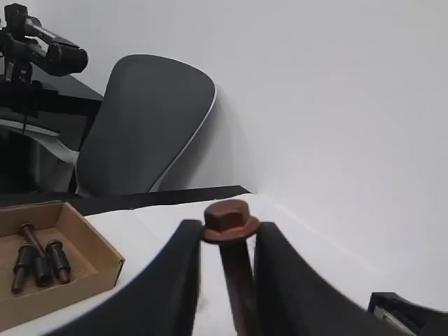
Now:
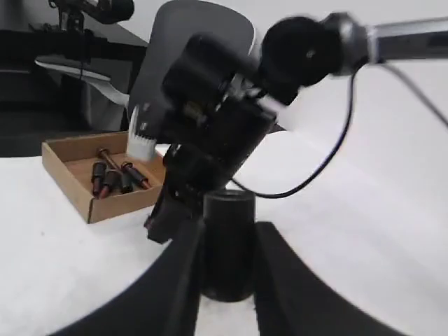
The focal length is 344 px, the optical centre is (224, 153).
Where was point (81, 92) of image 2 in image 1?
[30, 146]
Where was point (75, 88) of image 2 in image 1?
[22, 142]
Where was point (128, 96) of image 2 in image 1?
[78, 153]
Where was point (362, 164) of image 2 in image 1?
[333, 231]
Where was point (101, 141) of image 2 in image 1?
[22, 214]
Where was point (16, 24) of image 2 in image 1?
out of view
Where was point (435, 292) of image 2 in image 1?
out of view
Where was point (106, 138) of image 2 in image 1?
[29, 211]
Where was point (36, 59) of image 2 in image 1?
out of view
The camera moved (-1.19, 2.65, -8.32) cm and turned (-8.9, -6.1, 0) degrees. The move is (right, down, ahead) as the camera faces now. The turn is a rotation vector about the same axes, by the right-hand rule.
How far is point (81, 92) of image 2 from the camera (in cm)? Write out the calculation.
Match in image 1: (30, 146)
Lens distortion: small
Without the rotation = (30, 146) rotated by (8.9, 6.1, 0) degrees = (73, 94)
Parallax in x = 73 - 81 = -8 px, too small to triangulate
Estimated depth ~ 212.0 cm
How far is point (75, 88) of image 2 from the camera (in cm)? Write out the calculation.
Match in image 1: (22, 142)
Lens distortion: small
Without the rotation = (22, 142) rotated by (8.9, 6.1, 0) degrees = (66, 90)
Parallax in x = 66 - 75 = -9 px, too small to triangulate
Estimated depth ~ 217.3 cm
